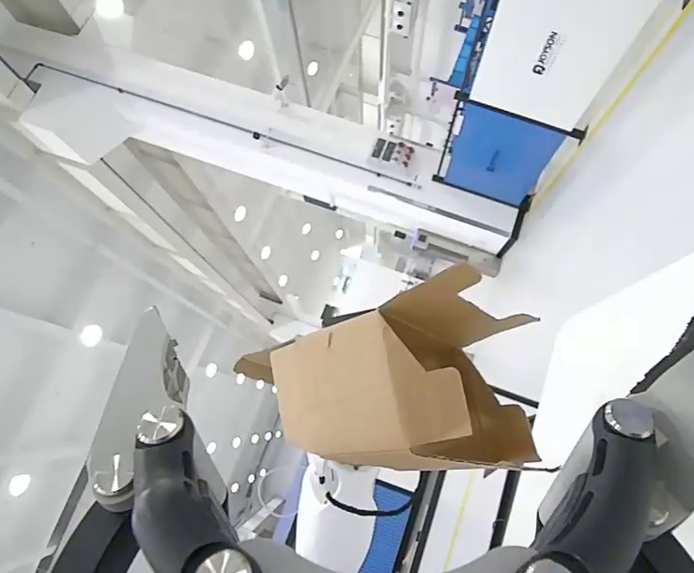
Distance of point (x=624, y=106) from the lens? The depth is 269.5 cm.
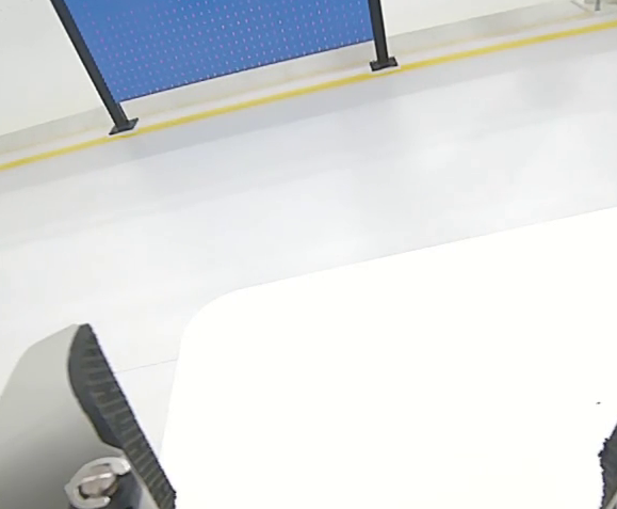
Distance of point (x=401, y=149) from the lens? The depth is 196.3 cm.
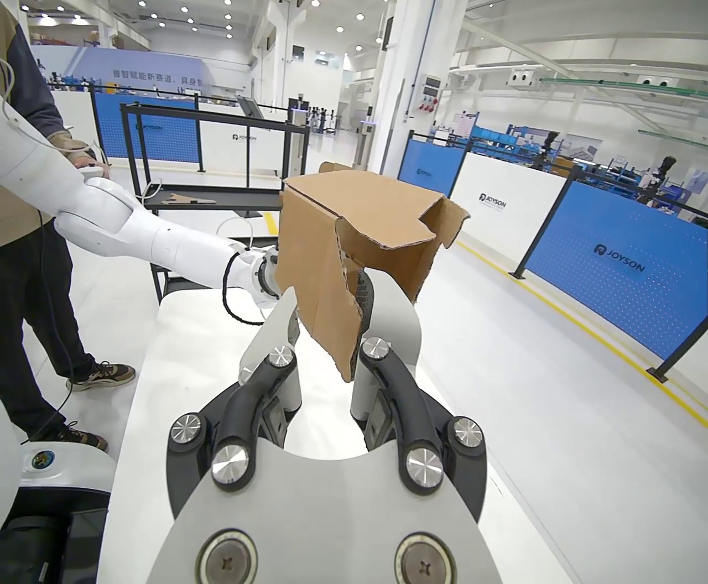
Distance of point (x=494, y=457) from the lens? The depth is 115.4 cm.
